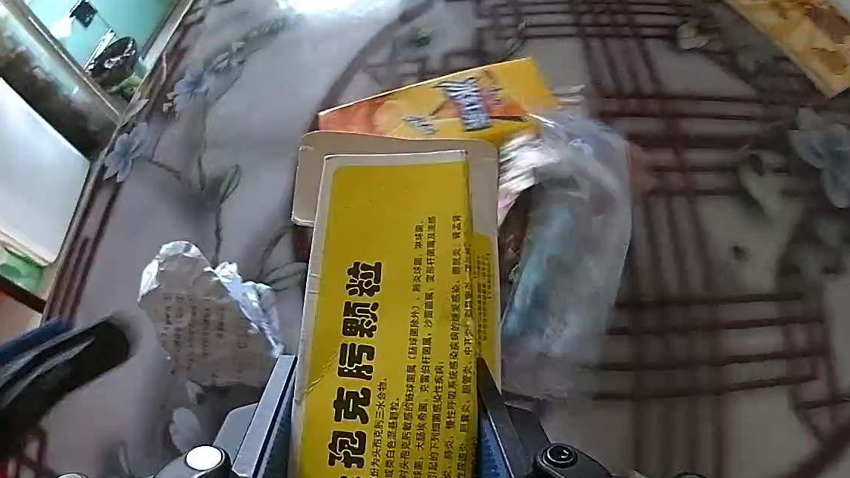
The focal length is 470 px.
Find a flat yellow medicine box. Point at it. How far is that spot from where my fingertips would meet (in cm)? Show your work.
Where the fingertips would meet: at (381, 372), depth ≈ 12.9 cm
Flat yellow medicine box: at (393, 352), depth ≈ 10.0 cm
Ahead = object depth - fingertip depth = 10.0 - 12.9 = -2.9 cm
Right of the fingertips ≈ 0.2 cm
Down from the fingertips ≈ -1.3 cm
Total distance = √(ahead² + right² + down²) = √((-2.9)² + 0.2² + (-1.3)²) = 3.2 cm
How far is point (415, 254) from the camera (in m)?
0.109
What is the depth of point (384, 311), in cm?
10.4
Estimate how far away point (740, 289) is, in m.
0.188
